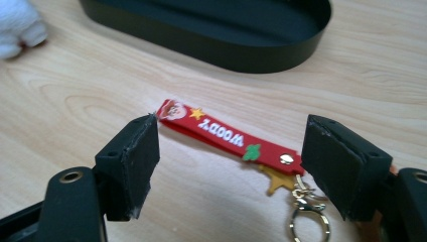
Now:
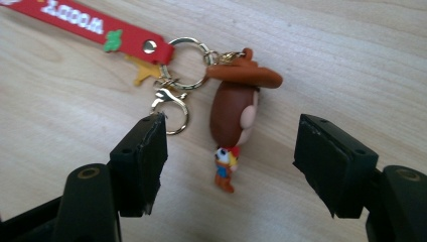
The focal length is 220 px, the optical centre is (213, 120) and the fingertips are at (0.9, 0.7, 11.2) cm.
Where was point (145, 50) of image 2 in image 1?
[282, 162]
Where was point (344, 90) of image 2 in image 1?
out of view
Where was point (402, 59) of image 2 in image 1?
out of view
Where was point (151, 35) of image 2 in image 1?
[287, 150]
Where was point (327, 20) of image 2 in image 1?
out of view
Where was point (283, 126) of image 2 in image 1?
out of view
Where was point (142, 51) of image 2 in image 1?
[279, 162]
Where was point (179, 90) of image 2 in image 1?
[317, 200]
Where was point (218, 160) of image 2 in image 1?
out of view
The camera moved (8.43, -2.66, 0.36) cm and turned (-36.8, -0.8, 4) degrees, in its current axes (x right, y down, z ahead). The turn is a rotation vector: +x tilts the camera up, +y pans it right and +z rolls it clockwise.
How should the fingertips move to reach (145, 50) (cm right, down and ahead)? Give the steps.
Match in image 1: (282, 162)
Lens distortion: small
Without the rotation = (282, 162) rotated by (36.8, 0.8, -4) degrees = (290, 7)
Shift in x = 290 − 145 = 145 px
Pixels from centre = 290 − 213 = 77 px
Depth = (focal length × move right − pixels from centre × move ahead) / shift = (220 × 8.43 − 77 × 0.36) / 145 = (1854.6 − 27.72) / 145 = 1826.88 / 145 = 12.6 cm
Right of the camera = (x − centre x) × depth / focal length = (145 − 213) × 12.6 / 220 = -3.9 cm
Down from the camera = (y − centre y) × depth / focal length = (50 − 120) × 12.6 / 220 = -4.0 cm
Offset = (right, down, depth) − fingertips = (-3.9, -4.0, 12.6) − (0.9, 0.7, 11.2) = (-4.8, -4.7, 1.4) cm
Would closing now pinch that exact spot? no
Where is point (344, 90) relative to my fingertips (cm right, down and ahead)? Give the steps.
Match in image 1: out of view, so can't triangulate
Depth by eye ≈ 13.1 cm
Right of the camera = (x − centre x) × depth / focal length = (344 − 213) × 13.1 / 220 = 7.8 cm
Down from the camera = (y − centre y) × depth / focal length = (90 − 120) × 13.1 / 220 = -1.8 cm
Offset = (right, down, depth) − fingertips = (7.8, -1.8, 13.1) − (0.9, 0.7, 11.2) = (6.9, -2.5, 1.9) cm
Would closing now pinch that exact spot? no
